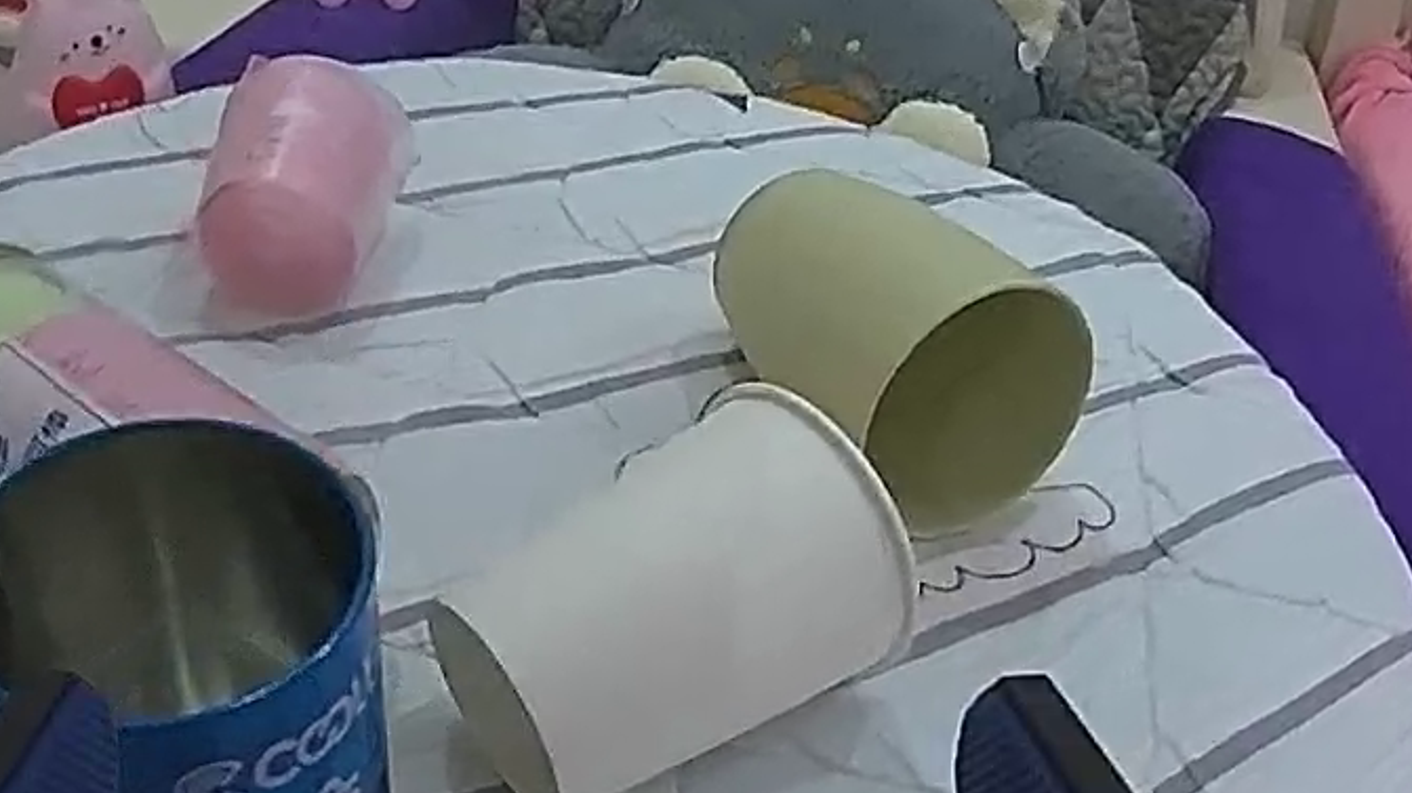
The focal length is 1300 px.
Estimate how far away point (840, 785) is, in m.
0.27
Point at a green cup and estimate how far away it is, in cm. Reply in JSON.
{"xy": [865, 306], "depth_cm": 32.2}
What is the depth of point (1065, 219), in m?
0.49
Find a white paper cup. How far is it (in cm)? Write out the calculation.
Location: (737, 571)
Opposite edges: (591, 494), (758, 725)
Apparent size = sqrt((758 - 591)^2 + (725 - 494)^2) = 285 px
Actual size ≈ 5.9 cm
Depth = focal length * actual size / apparent size = 1300 * 5.9 / 285 = 26.9 cm
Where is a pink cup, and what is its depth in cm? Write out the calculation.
Location: (304, 173)
Opposite edges: (258, 309), (339, 64)
Apparent size = sqrt((339 - 258)^2 + (309 - 64)^2) = 258 px
Actual size ≈ 8.5 cm
Depth = focal length * actual size / apparent size = 1300 * 8.5 / 258 = 42.8 cm
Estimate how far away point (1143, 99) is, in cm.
96.9
